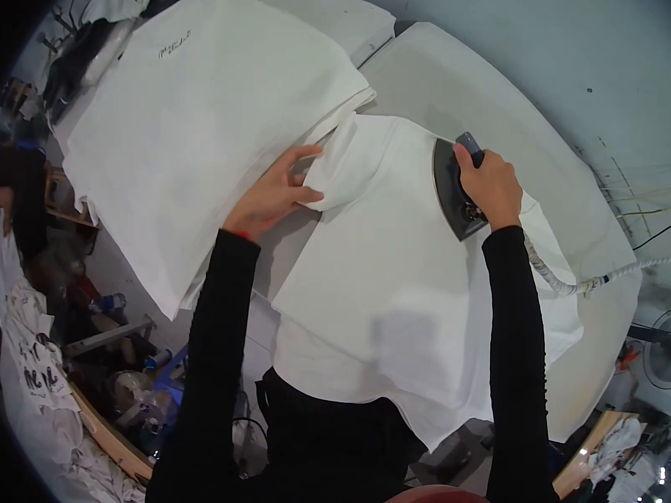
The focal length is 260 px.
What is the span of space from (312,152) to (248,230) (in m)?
0.167

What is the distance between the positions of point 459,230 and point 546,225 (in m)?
0.264

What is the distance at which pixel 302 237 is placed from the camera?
1.465 feet

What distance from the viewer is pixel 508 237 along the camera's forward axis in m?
0.302

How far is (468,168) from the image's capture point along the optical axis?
349mm

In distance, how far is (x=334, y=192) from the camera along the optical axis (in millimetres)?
410

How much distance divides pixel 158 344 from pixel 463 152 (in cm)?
176.4

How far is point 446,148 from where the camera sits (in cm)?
43.7

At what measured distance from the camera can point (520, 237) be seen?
303mm

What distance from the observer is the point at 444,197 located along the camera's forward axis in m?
0.448

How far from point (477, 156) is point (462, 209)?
107 mm

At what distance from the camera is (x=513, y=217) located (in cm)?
30.3

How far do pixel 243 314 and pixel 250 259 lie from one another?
82 millimetres

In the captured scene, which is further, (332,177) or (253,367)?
(253,367)

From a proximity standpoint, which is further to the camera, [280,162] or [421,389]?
[421,389]

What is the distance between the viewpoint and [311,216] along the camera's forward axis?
43.9cm

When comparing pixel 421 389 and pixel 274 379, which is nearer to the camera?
pixel 421 389

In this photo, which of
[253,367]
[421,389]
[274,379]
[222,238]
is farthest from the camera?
[253,367]

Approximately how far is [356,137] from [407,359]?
430 millimetres

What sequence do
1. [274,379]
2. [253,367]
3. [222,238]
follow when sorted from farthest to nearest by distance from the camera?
[253,367], [274,379], [222,238]

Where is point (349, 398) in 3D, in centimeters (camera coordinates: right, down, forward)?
(2.2, 30.5, 47.4)

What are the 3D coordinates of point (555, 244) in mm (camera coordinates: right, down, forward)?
(527, -17, 453)

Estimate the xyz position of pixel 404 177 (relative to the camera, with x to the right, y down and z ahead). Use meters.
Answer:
(0.125, -0.136, 0.447)
